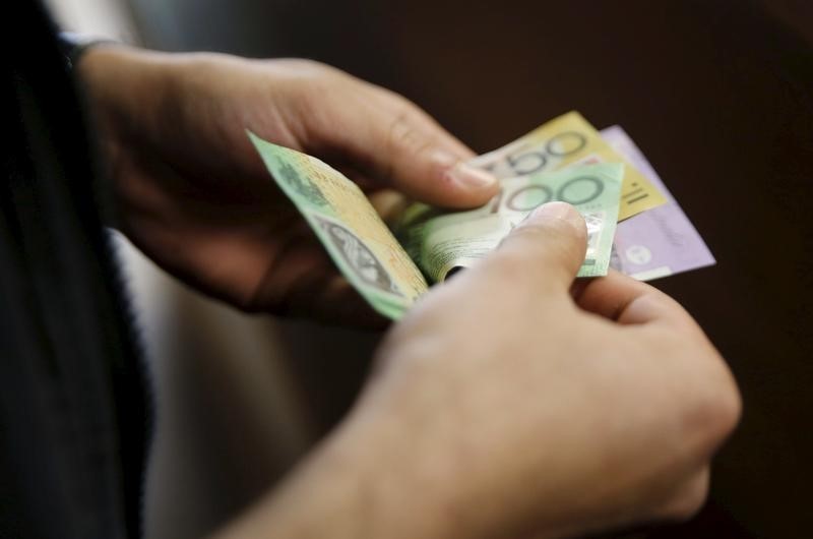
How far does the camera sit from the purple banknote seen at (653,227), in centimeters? 41 centimeters from the camera.
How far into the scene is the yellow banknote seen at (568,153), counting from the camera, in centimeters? It's roughly 44 centimeters from the lens.
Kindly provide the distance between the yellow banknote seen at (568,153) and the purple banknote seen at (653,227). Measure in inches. Somewhere around 2 inches.
